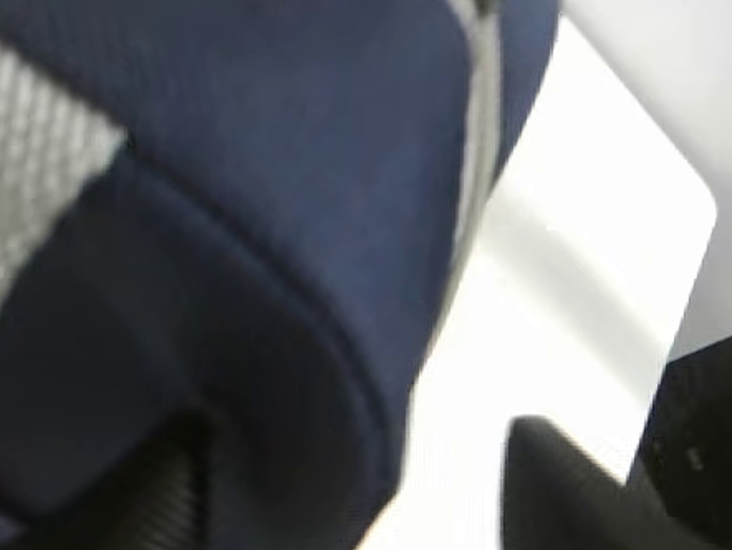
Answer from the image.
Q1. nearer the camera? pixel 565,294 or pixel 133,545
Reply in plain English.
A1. Closer: pixel 133,545

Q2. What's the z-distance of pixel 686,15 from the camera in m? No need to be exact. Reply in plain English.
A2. Close to 0.60 m.

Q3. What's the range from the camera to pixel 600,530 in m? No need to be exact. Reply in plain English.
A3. It's about 0.09 m away.

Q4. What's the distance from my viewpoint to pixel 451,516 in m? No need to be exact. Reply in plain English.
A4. About 0.33 m.

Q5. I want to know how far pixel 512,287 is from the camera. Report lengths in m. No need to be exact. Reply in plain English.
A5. Pixel 512,287 sits about 0.42 m away.

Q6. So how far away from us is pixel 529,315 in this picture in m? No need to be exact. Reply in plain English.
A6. Roughly 0.42 m.

